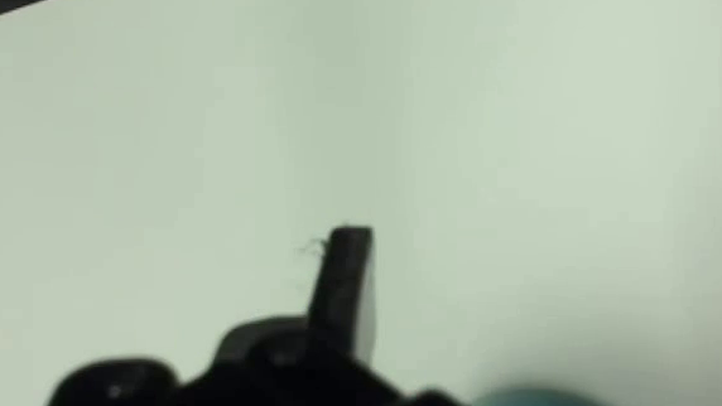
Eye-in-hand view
what is distance of the point at (650, 40) to the camera
approximately 33.7 cm

What's farther from the viewpoint: the point at (80, 201) or the point at (622, 232)?
the point at (80, 201)

Can you estimate how far the point at (139, 342) is from the point at (124, 96)?
approximately 12.3 cm

